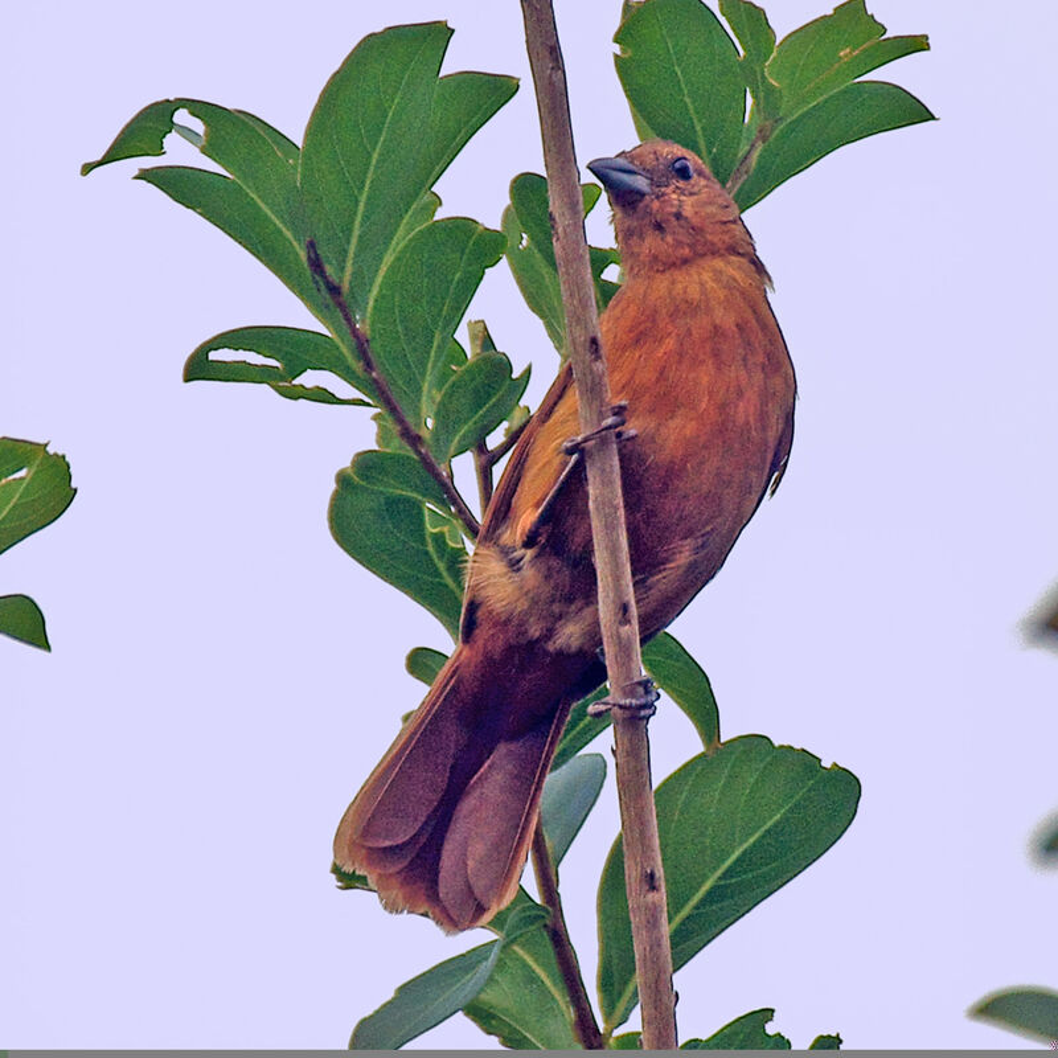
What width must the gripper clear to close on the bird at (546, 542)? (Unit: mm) About 51 mm.
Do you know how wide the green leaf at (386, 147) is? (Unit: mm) Roughly 26 mm.
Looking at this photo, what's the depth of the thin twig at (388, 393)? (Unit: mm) I'd say 433 mm.
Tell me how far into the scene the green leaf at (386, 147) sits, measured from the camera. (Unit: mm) Close to 421 mm.
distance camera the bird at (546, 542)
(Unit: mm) That's 515 mm.
